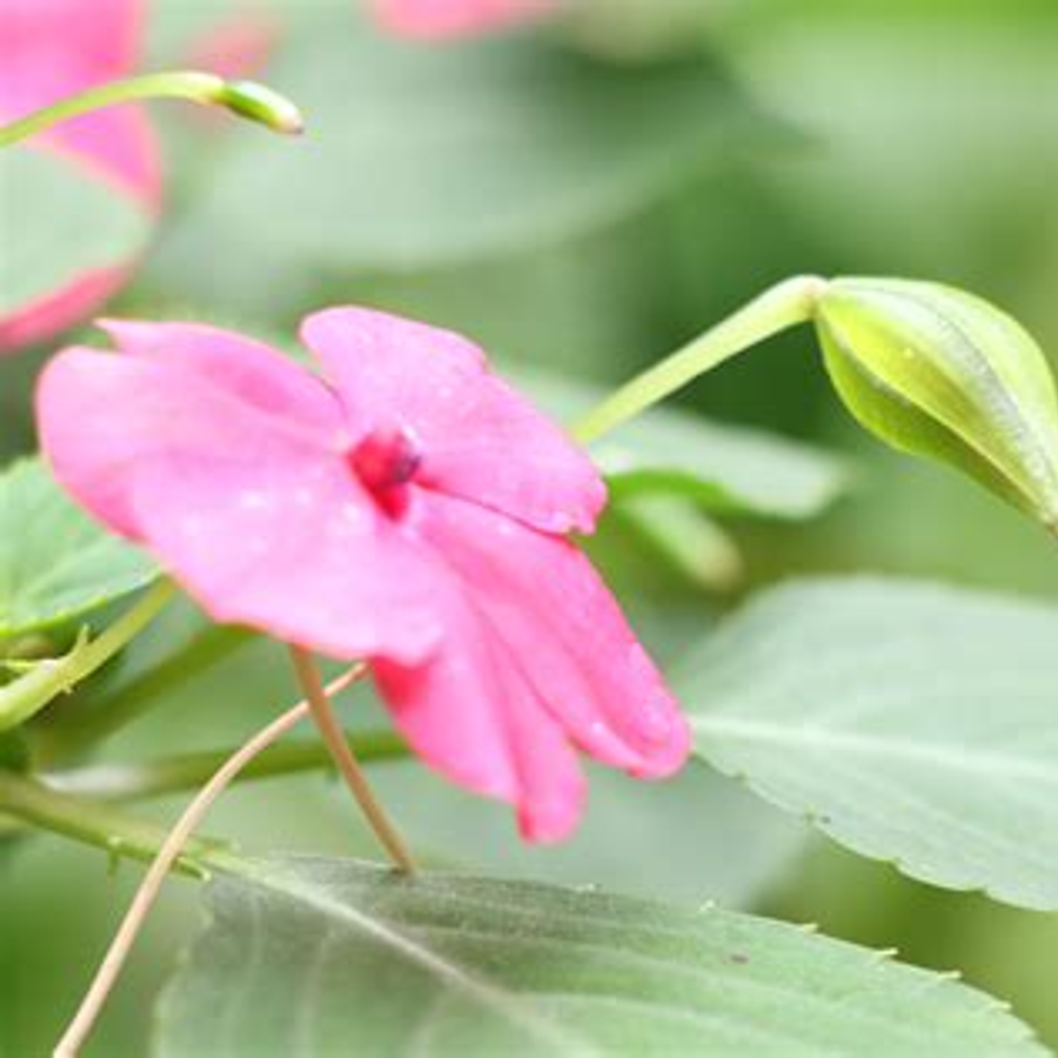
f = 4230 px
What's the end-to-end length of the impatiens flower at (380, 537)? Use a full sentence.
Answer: At full length, the impatiens flower at (380, 537) measures close to 3.7 centimetres.
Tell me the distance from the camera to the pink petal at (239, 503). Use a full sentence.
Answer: Measured from the camera, the pink petal at (239, 503) is 20.6 centimetres away.
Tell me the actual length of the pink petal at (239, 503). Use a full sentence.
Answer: The longest visible dimension of the pink petal at (239, 503) is 2.3 centimetres.
